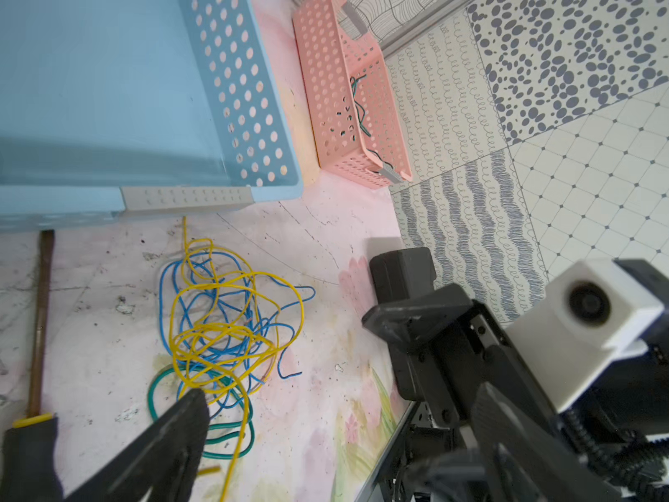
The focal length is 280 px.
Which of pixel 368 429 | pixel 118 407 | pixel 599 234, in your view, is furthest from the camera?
pixel 599 234

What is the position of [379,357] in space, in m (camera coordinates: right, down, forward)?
(0.074, 0.160, 0.458)

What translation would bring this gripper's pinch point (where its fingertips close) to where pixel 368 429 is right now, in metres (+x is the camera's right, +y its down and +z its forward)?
(0.044, 0.179, 0.291)

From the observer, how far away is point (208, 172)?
0.885ft

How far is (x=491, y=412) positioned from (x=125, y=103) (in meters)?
0.295

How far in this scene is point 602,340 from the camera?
13.0 cm

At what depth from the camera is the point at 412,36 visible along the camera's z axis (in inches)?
26.60

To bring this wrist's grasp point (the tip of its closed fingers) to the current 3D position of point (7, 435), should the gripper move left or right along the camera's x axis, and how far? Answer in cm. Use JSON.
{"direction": "left", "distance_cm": 15.6}

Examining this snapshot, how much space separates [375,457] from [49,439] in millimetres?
355

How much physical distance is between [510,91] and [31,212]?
2.478ft

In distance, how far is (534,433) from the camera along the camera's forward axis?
7.2cm

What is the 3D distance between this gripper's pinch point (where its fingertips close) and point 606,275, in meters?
0.136

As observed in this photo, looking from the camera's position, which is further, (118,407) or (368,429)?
(368,429)

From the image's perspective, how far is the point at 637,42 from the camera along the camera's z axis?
47.9cm

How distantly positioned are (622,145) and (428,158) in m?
0.357

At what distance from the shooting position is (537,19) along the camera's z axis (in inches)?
21.82

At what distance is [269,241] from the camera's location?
317 millimetres

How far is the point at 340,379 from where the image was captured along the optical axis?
364mm

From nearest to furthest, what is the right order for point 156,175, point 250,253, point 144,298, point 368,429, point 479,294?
point 144,298 < point 156,175 < point 250,253 < point 368,429 < point 479,294

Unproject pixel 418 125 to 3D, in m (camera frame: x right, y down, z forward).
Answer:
(0.214, -0.299, 0.705)

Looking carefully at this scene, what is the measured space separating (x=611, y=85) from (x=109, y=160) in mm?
771

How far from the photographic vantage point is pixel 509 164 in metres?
0.603

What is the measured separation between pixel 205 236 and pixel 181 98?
4.90 inches

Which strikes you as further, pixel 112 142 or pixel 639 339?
pixel 112 142

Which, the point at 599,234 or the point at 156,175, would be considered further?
the point at 599,234

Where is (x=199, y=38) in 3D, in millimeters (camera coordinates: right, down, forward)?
(-133, -197, 277)

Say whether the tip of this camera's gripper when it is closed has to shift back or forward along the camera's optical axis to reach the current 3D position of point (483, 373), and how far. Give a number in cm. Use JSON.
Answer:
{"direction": "forward", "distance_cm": 8.4}
